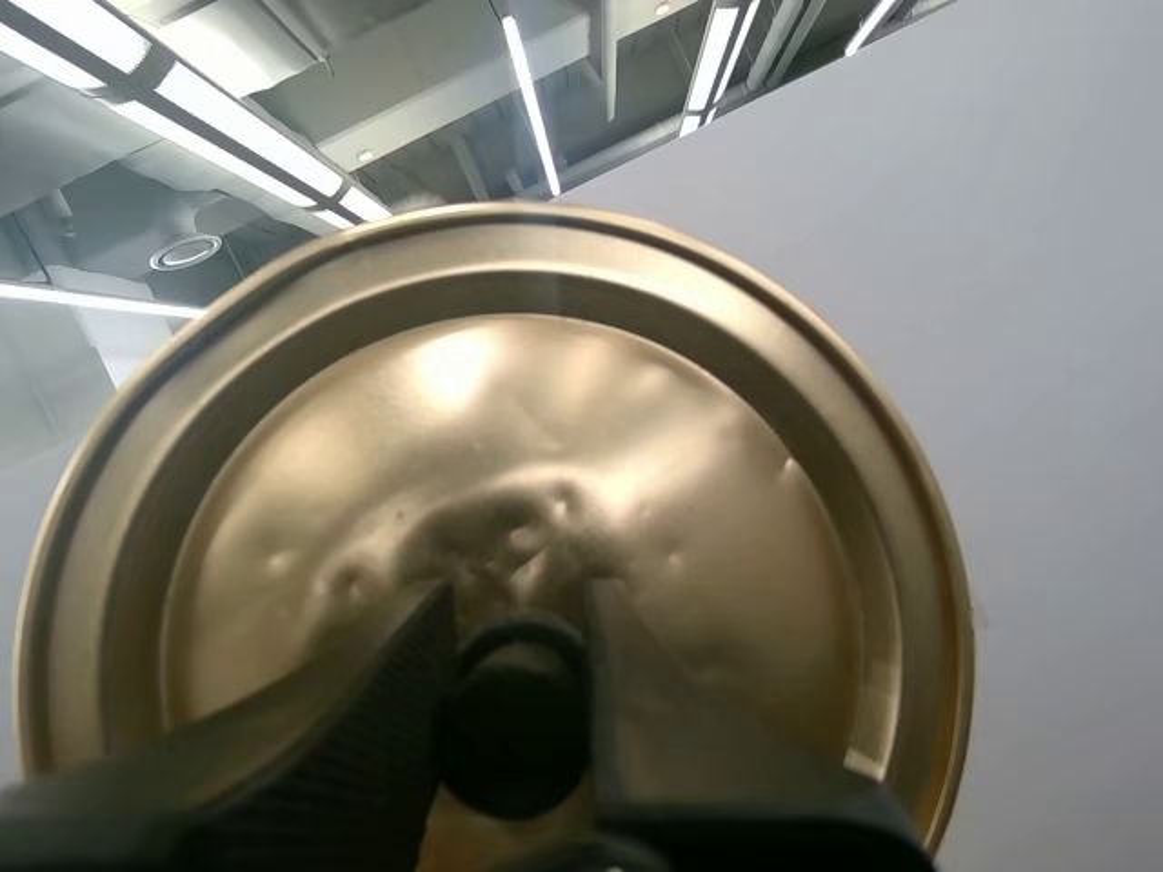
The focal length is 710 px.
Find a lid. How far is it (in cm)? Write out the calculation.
Location: (527, 404)
Endpoints: (71, 470), (955, 545)
Span in the image = √((955 - 71)² + (545 - 470)²) = 887 px
Physical span ≈ 17.0 cm
Depth = focal length × physical span / span in the image = 710 × 17.0 / 887 = 13.6 cm
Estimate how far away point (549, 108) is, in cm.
337.8
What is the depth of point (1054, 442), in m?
0.444
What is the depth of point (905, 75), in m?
0.500
